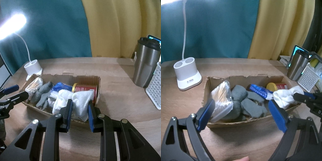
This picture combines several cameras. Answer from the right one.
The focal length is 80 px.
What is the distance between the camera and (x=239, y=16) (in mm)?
258

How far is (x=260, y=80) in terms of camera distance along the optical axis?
0.23 metres

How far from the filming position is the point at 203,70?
312 millimetres

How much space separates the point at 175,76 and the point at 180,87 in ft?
0.34

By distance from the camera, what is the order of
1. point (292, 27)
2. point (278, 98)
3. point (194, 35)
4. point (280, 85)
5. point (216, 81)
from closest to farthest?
point (278, 98) → point (216, 81) → point (280, 85) → point (194, 35) → point (292, 27)

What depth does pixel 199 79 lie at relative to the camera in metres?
0.25

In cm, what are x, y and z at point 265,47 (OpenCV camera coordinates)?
(14.5, -19.7, 40.8)

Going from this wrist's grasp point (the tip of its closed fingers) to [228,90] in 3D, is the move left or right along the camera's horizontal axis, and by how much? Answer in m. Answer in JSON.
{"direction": "left", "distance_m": 0.031}

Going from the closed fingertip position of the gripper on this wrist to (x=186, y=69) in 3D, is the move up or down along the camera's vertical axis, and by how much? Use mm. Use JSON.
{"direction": "up", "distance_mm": 75}

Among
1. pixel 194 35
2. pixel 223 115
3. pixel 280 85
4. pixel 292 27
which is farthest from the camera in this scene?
pixel 292 27

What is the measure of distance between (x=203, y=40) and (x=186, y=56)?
15.0 centimetres

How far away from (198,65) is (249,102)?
0.32 meters

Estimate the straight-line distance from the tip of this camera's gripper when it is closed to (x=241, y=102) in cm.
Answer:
5.3

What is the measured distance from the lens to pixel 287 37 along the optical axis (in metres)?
0.42

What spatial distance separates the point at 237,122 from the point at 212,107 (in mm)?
51

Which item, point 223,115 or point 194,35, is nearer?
point 223,115

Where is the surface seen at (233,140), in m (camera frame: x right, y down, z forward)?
(-0.018, 0.144, 0.138)

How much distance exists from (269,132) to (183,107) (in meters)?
0.26

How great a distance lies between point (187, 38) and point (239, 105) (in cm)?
40.4

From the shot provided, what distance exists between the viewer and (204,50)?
1.179ft

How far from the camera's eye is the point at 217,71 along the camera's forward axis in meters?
0.33

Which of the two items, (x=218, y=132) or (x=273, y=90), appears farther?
(x=273, y=90)

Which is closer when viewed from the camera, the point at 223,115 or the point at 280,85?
the point at 223,115

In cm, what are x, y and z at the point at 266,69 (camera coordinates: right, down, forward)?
(13.8, -6.2, 39.8)

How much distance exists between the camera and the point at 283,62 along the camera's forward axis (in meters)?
0.47

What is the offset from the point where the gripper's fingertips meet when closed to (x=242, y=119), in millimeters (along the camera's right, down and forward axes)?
(5, 63, 44)

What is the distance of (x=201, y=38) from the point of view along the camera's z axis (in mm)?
301
